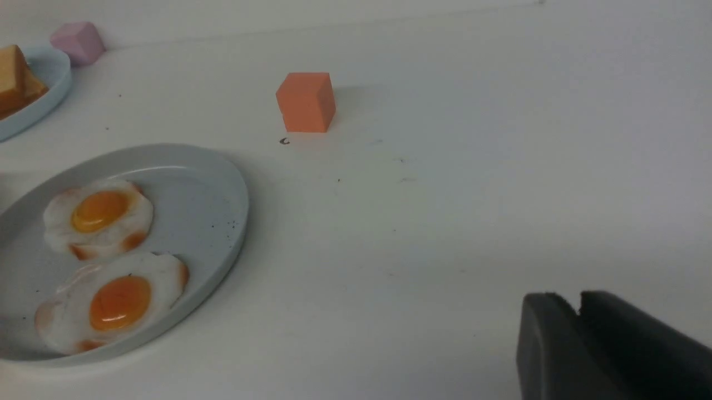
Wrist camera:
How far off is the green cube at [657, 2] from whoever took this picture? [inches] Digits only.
Not found.
